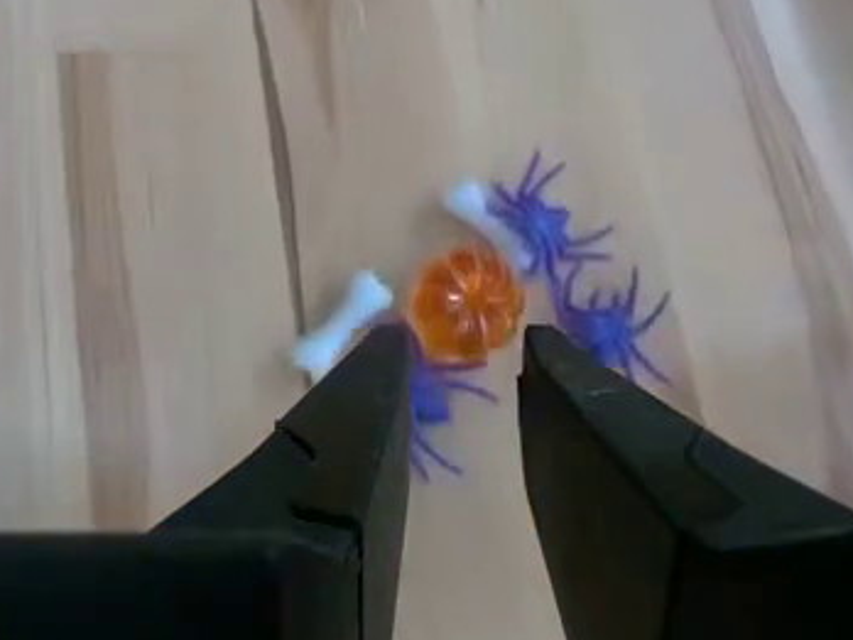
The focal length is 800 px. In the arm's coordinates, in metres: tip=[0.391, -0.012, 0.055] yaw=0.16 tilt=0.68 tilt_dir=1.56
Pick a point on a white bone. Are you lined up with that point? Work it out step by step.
White bone: pixel (368, 300)
Where the gripper would land if it went straight down: (411, 414)
Offset right in the image ~ -0.009 m
Offset up in the image ~ 0.024 m
Image right, in the arm's axes = (cos(yaw), sin(yaw)) = (cos(0.16), sin(0.16)) = (0.987, 0.159)
Image up, in the arm's axes = (-sin(yaw), cos(yaw)) = (-0.159, 0.987)
Move = offset right * image right + offset up * image up = -0.009 * (0.987, 0.159) + 0.024 * (-0.159, 0.987) = (-0.013, 0.022) m
New position = tip + move = (0.391, -0.012) + (-0.013, 0.022) = (0.378, 0.010) m
Length of the move = sqrt((-0.013)**2 + 0.022**2) = 0.026 m
Lined up (within 0.02 m)? 0.026 >= 0.02, so no
